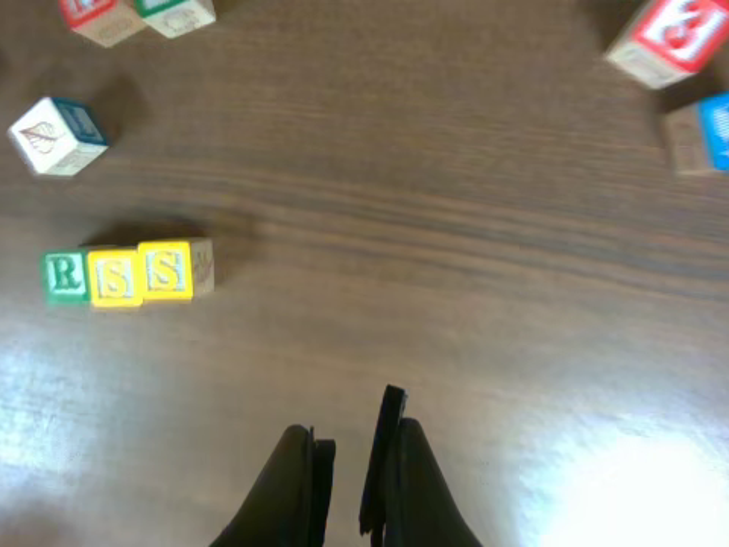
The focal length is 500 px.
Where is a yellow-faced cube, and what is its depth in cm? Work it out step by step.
Position in the image: (117, 278)
Edge pixels: (114, 249), (118, 305)
Span in pixels = sqrt((118 - 114)^2 + (305 - 249)^2) = 56 px
Real span ≈ 3.1 cm
Distance = focal length * real span / span in pixels = 500 * 3.1 / 56 = 27.7 cm
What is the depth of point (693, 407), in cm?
25.3
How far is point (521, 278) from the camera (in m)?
0.26
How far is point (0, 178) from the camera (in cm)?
30.8
